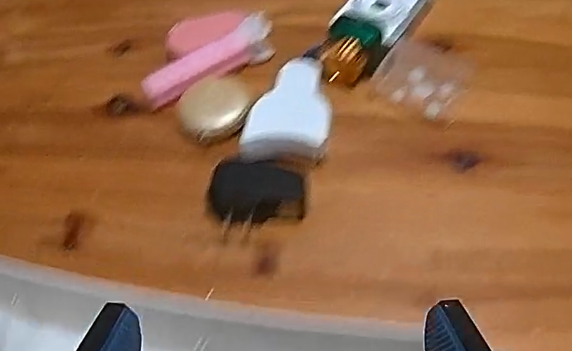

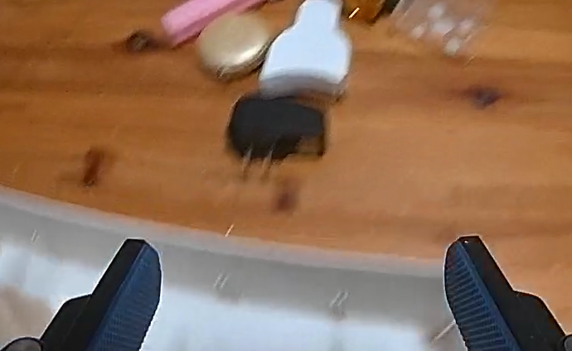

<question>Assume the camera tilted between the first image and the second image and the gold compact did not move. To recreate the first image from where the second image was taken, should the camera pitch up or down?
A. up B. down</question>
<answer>A. up</answer>
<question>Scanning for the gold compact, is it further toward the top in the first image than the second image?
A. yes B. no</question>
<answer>B. no</answer>
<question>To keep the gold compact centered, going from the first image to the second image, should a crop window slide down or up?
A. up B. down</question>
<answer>A. up</answer>
